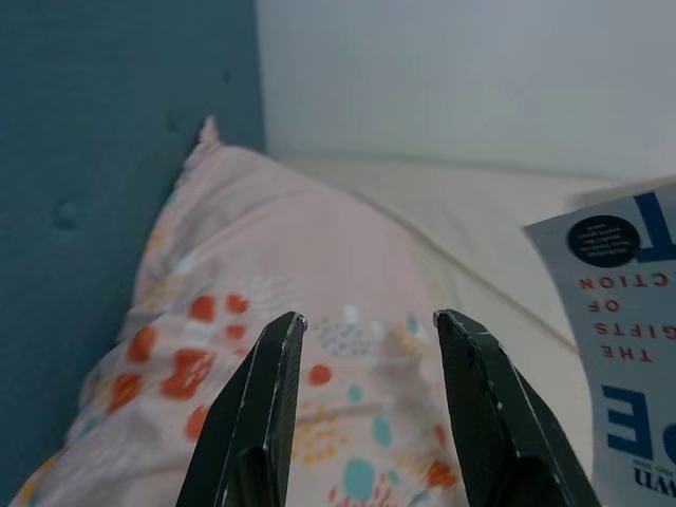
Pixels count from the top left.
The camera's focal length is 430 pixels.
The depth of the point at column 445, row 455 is 39.3 centimeters.
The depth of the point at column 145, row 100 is 44.2 centimeters.
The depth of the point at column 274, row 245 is 47.9 centimeters.
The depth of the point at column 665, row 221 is 21.1 centimeters.
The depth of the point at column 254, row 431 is 7.0 centimeters.
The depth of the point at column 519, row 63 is 85.5 centimeters.
